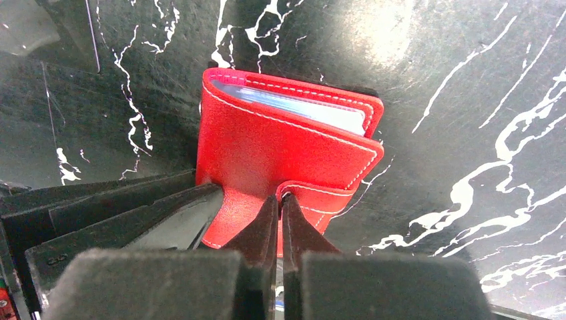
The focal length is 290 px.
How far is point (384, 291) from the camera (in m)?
0.030
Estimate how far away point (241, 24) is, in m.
0.104
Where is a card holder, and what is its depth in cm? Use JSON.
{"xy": [271, 151], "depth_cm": 12.8}
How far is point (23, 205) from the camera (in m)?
0.111
